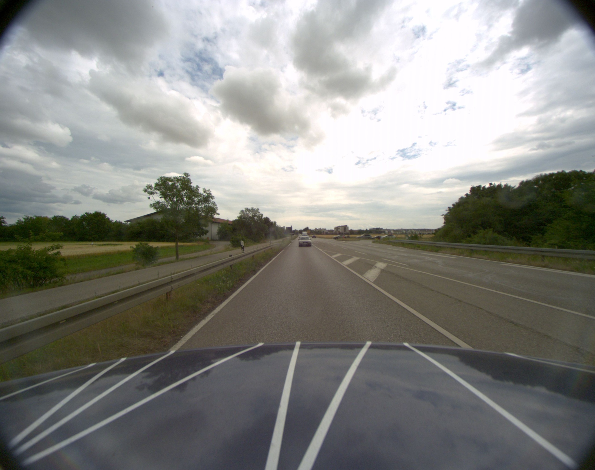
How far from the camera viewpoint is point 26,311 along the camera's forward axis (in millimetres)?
5174

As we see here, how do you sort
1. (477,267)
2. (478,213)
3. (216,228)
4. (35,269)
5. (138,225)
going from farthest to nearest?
(216,228), (138,225), (478,213), (477,267), (35,269)

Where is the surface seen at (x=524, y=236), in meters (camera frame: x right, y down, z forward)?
(22.55, -0.09, 20.86)

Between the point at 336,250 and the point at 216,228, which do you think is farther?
the point at 216,228

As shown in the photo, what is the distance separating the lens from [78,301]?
5.97 metres

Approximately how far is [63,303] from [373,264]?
1190 cm

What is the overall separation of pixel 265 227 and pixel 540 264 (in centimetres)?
4557

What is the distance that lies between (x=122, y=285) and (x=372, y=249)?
19.0m

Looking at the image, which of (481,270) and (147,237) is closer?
(481,270)

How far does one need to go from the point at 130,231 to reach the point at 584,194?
227ft

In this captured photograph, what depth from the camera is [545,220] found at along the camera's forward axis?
20.0m

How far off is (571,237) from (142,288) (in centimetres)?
2320

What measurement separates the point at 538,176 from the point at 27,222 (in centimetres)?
10232

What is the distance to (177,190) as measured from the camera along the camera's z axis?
16.4 metres

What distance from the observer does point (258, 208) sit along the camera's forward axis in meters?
51.4

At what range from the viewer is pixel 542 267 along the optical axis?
328 inches

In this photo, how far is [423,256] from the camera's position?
560 inches

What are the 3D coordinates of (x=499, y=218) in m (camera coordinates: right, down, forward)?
(19.26, -1.79, 20.07)

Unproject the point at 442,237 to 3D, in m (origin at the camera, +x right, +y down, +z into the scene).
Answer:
(16.45, 0.06, 23.94)

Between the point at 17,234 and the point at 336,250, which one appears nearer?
the point at 336,250

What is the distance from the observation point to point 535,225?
20.7 metres

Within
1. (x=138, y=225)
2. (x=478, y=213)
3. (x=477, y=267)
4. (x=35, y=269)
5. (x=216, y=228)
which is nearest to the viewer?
(x=35, y=269)

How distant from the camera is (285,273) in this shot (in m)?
9.26
